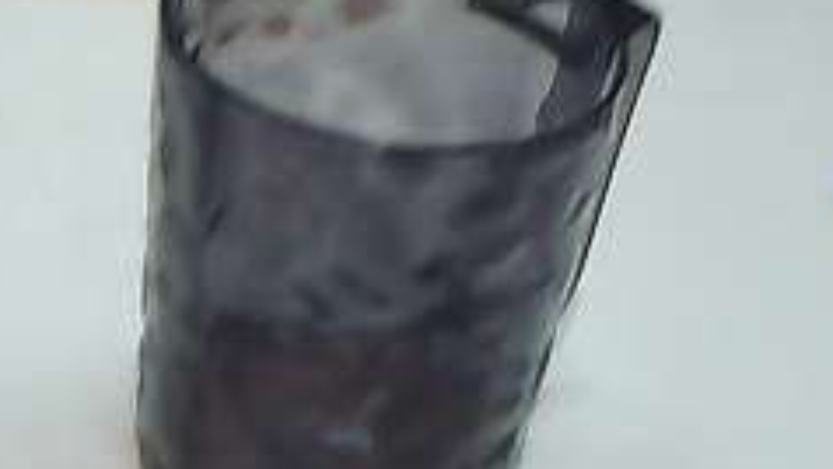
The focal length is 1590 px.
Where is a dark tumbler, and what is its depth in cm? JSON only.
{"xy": [390, 92], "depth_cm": 30.4}
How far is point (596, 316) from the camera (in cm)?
34.7
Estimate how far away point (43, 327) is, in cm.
33.1
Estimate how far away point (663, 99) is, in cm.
42.3
